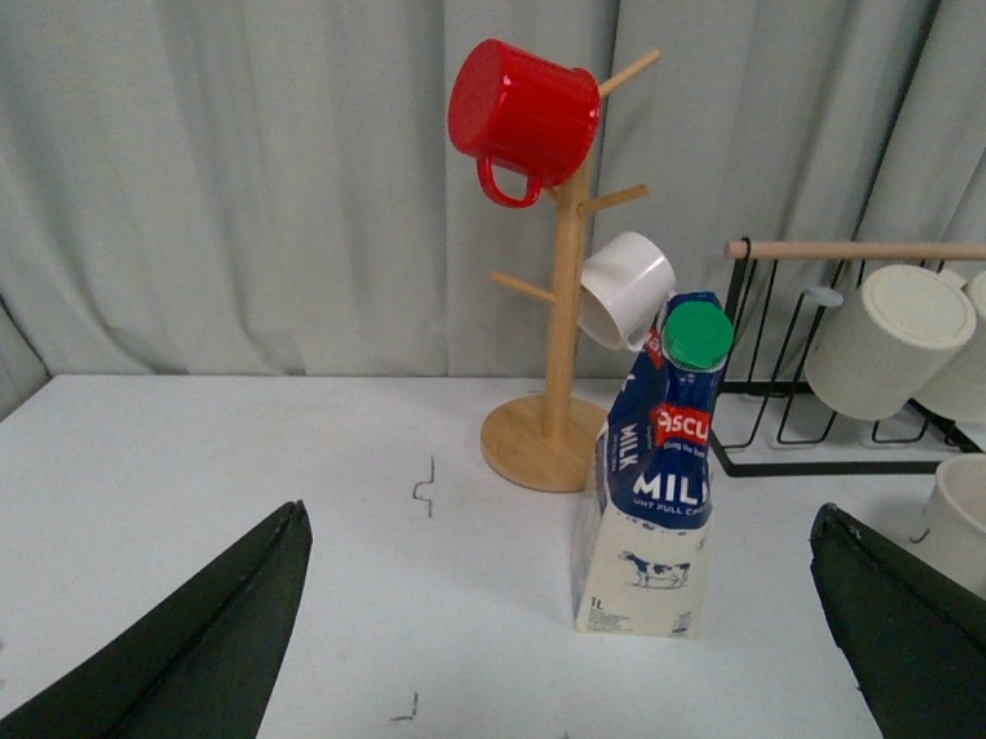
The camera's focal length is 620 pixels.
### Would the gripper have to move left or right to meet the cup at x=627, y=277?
The answer is right.

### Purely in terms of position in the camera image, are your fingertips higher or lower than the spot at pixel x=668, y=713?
The fingertips are higher in the camera image.

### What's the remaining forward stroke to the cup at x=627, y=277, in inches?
Around 13.8in to go.

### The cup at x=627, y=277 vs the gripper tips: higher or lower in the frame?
In the frame, the cup at x=627, y=277 appears higher than the gripper tips.

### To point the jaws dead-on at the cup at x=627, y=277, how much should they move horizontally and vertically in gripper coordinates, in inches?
The gripper should go 3.6in right and 3.6in down.

